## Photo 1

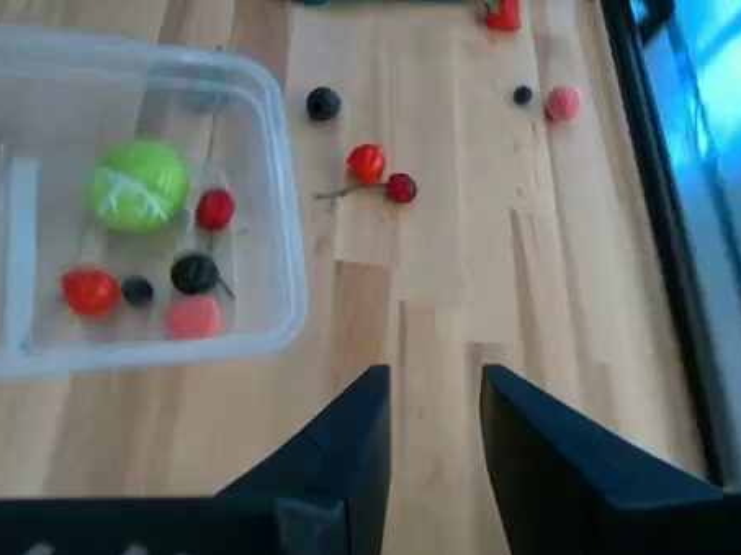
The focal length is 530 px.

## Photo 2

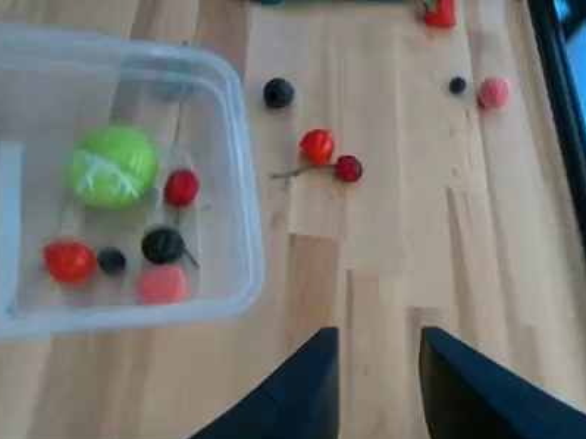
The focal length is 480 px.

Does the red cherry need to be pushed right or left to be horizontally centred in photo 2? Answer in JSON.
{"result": "right"}

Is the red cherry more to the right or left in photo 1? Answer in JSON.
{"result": "left"}

